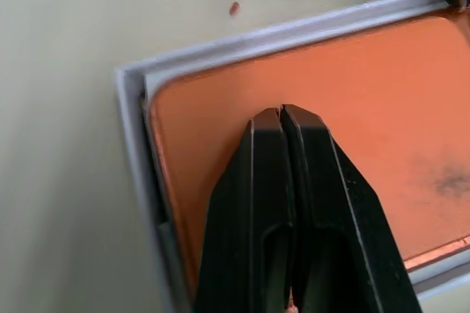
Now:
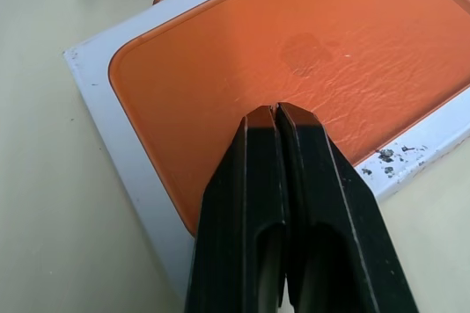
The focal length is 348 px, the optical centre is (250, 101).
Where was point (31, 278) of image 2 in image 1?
[38, 255]
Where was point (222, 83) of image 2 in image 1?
hidden
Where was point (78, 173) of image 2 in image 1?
[109, 160]
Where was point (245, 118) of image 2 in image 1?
on the gripper
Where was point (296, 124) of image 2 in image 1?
on the gripper
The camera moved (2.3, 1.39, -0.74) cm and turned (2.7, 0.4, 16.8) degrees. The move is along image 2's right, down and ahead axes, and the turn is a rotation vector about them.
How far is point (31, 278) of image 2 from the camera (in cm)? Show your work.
In image 1: (38, 255)
Lens distortion: too large to triangulate
Depth ≈ 11.9 cm
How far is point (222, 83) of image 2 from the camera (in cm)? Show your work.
In image 1: hidden, so can't triangulate
Depth ≈ 10.8 cm
